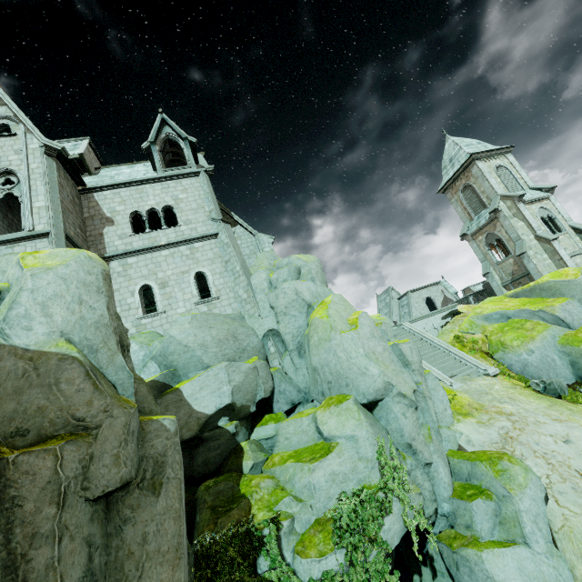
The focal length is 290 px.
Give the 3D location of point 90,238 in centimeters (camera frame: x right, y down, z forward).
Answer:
(-1204, -314, 1747)

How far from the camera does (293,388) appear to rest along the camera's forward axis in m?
14.5

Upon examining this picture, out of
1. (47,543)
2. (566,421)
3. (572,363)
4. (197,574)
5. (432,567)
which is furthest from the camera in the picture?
(572,363)

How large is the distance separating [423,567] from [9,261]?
1684 cm

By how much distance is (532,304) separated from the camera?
2041 centimetres

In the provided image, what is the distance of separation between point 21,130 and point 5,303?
1686 centimetres

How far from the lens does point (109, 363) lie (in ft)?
18.4

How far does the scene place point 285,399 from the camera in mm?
13875

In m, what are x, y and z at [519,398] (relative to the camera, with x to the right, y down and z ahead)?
(11.08, 5.22, 14.10)

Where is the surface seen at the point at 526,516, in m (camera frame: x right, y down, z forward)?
(7.50, 7.15, 9.25)

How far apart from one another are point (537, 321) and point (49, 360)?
80.8ft

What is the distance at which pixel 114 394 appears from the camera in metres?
5.20

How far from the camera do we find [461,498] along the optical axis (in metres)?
10.1

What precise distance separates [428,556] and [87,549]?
12.4 m

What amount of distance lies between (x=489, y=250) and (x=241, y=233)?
2525 cm

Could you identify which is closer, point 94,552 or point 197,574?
point 94,552

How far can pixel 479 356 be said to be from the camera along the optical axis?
18922mm

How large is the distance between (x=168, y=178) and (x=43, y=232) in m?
8.48

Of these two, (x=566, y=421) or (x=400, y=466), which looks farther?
(x=566, y=421)

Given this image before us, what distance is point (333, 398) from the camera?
11.2 meters

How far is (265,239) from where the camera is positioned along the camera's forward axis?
73.9 ft

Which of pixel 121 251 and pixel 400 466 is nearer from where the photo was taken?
pixel 400 466

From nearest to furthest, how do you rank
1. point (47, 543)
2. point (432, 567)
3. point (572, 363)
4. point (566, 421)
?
point (47, 543), point (432, 567), point (566, 421), point (572, 363)
